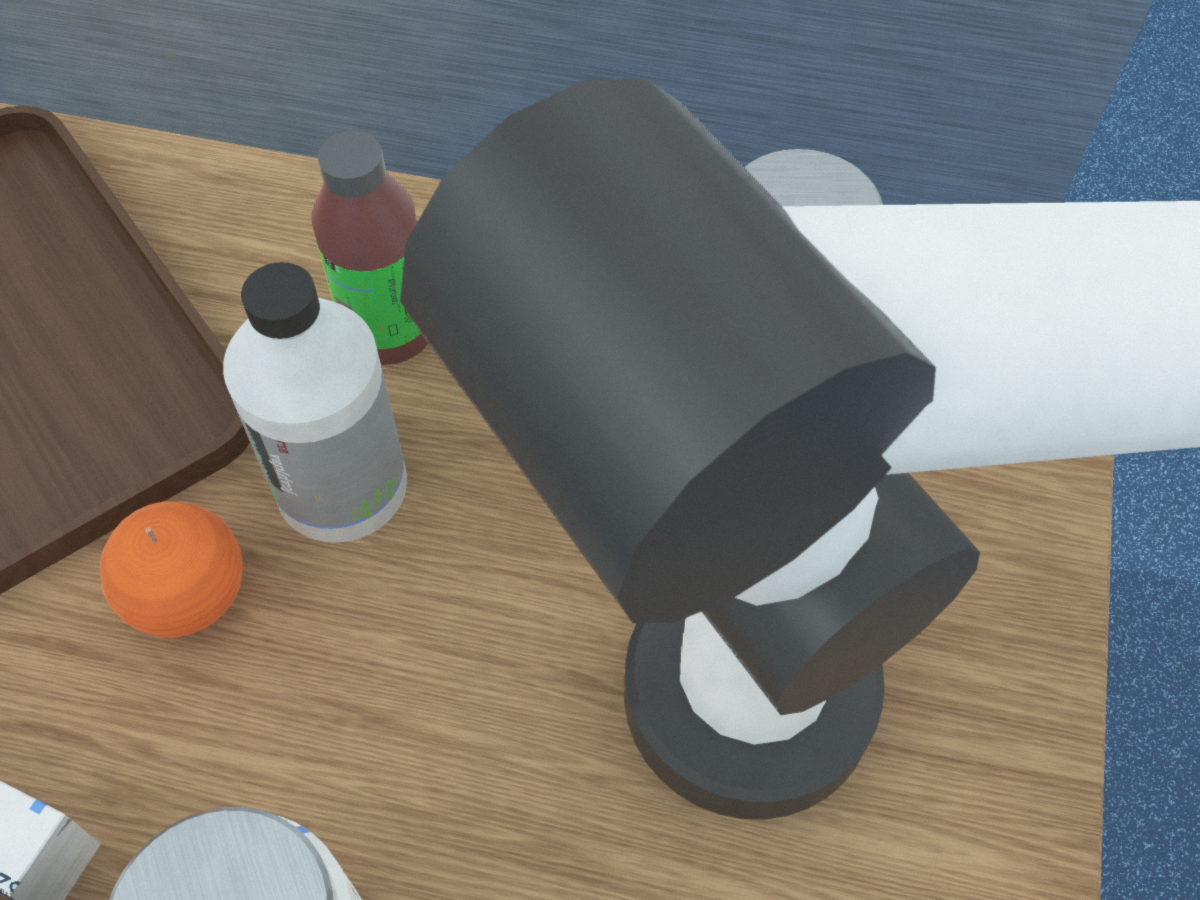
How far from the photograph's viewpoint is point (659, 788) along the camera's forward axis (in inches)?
23.76

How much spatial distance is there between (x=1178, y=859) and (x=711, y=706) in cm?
96.1

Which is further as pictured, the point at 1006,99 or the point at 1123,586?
the point at 1123,586

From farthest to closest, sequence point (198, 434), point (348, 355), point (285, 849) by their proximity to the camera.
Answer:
point (198, 434), point (348, 355), point (285, 849)

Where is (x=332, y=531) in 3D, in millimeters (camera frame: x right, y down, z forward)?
(-132, 40, 657)

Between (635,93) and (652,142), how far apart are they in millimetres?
20

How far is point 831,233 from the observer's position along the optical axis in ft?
1.011

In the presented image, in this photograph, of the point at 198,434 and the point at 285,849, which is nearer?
the point at 285,849

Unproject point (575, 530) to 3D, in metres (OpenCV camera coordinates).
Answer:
(-0.005, 0.018, 0.292)

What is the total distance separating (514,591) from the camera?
2.145 ft

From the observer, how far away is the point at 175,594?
1.963ft

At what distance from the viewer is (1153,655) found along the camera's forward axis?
1425mm

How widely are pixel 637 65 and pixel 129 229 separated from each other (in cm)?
41.6

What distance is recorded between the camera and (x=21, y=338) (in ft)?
2.387

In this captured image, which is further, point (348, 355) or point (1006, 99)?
point (1006, 99)

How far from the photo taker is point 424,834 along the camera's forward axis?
1.943 ft

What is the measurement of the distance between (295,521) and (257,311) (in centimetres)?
15.0

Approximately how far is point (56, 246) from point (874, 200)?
460 millimetres

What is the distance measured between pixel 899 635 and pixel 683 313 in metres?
0.246

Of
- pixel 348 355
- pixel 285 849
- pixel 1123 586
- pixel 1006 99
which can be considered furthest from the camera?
pixel 1123 586

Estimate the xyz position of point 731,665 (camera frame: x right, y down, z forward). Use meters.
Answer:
(0.051, 0.084, 0.516)

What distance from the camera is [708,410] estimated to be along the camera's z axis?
10.40 inches

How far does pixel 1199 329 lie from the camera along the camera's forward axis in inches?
13.00
